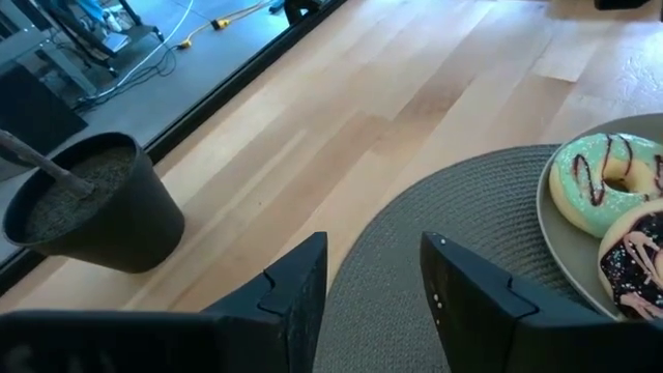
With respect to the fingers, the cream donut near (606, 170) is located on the right.
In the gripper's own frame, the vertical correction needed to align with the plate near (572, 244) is 6.1 centimeters down.
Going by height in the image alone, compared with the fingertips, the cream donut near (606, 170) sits higher.
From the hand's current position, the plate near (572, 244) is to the right.
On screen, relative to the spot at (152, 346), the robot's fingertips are higher.
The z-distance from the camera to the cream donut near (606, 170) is 23.7 centimeters.
